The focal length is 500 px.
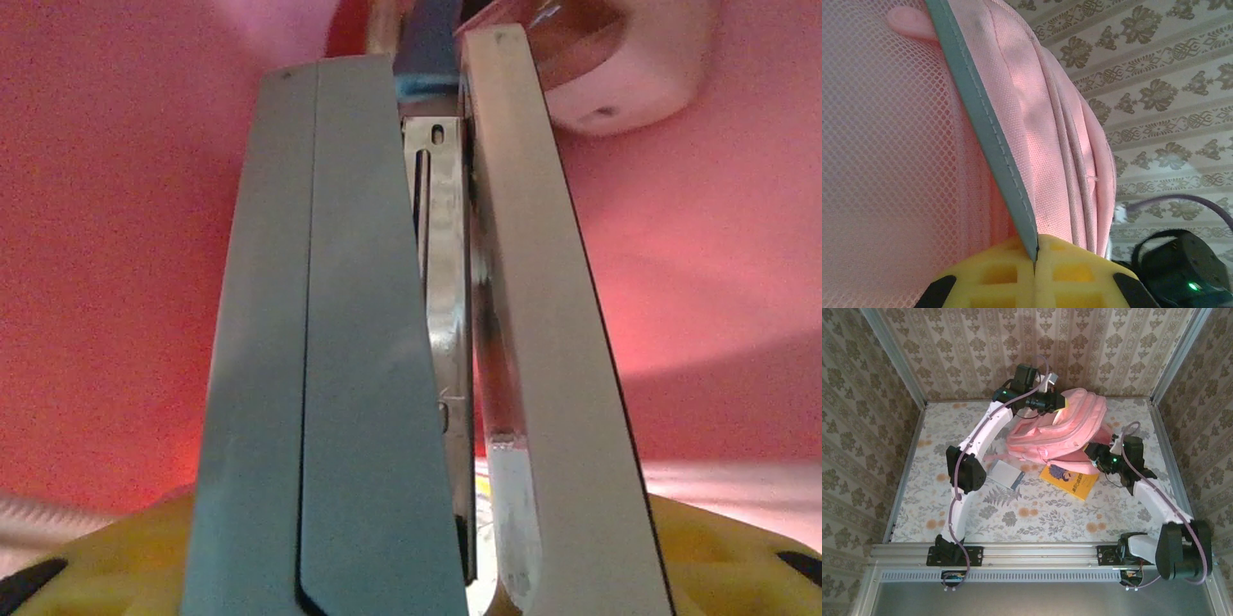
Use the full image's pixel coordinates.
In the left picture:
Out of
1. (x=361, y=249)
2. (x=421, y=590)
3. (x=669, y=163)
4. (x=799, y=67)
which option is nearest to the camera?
(x=421, y=590)

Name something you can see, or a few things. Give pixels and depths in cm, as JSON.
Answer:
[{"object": "flat grey-blue case", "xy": [321, 385], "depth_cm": 6.3}]

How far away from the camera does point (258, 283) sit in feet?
0.237

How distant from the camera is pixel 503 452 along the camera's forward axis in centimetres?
7.2

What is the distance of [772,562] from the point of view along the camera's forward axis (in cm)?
5.9

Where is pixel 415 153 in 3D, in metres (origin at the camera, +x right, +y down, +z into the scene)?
(0.000, -0.032, 0.104)

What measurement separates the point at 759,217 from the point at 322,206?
0.180 m

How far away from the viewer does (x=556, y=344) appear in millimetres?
64

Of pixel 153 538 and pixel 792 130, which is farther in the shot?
pixel 792 130

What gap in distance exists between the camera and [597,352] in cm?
6.3

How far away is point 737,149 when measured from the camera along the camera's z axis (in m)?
0.192

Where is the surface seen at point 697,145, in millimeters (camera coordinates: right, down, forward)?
(117, -67, 206)

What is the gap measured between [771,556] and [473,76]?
8.7 centimetres

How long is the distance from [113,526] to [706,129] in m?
0.233

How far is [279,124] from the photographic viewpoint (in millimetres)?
88

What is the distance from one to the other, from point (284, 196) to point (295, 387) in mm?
33

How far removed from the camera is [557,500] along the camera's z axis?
0.053m

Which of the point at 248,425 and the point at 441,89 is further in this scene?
the point at 441,89
